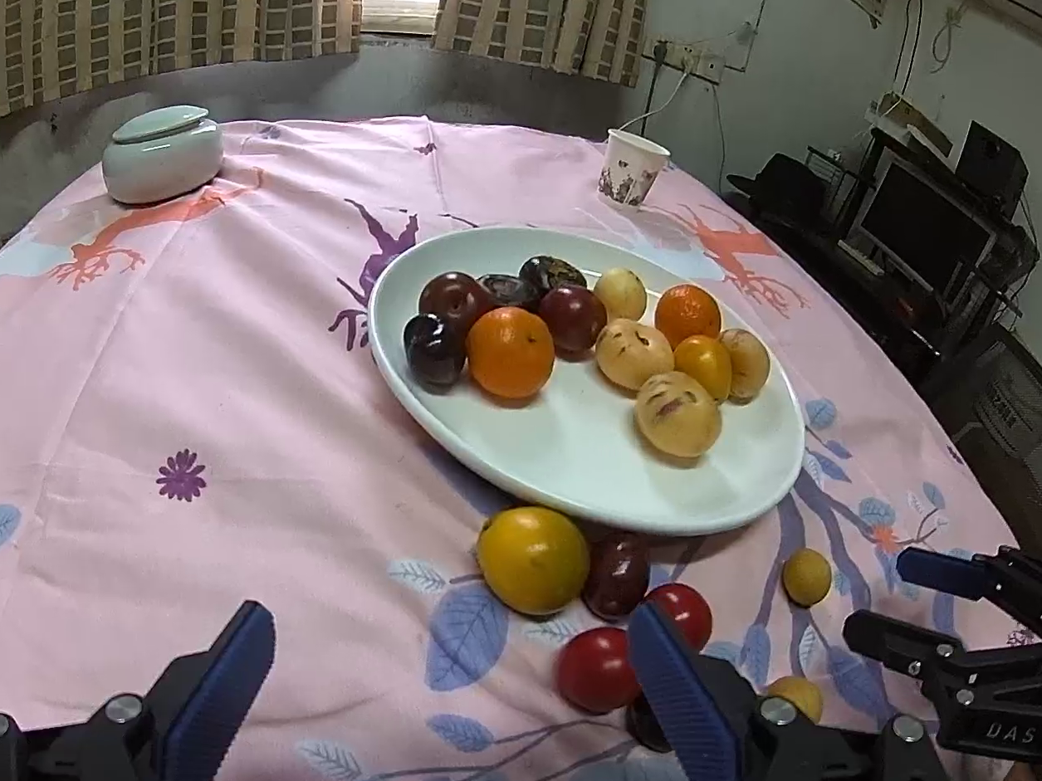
(1) If this photo were flipped horizontally, which side of the dark plum would the lidded ceramic jar appear on, left or right?
A) left
B) right
Solution: B
(2) Compared with the lidded ceramic jar, which side edge of the frame is the dark plum farther from, left or right?
A) left
B) right
Solution: A
(3) In OpenGL-style texture coordinates with v = 0 at the bottom of the image, which has the greater v, the yellow citrus or the lidded ceramic jar?
A) the lidded ceramic jar
B) the yellow citrus
Solution: A
(4) Would a sticker reading 'bigger of the pair' be misplaced if it went on the lidded ceramic jar rather than the yellow citrus?
A) no
B) yes
Solution: A
(5) If the paper cup and the dark plum were towed in a line straight toward the camera, would the paper cup be in front?
A) yes
B) no
Solution: B
(6) When painting this scene from back to front, would the lidded ceramic jar be painted before the dark plum?
A) no
B) yes
Solution: B
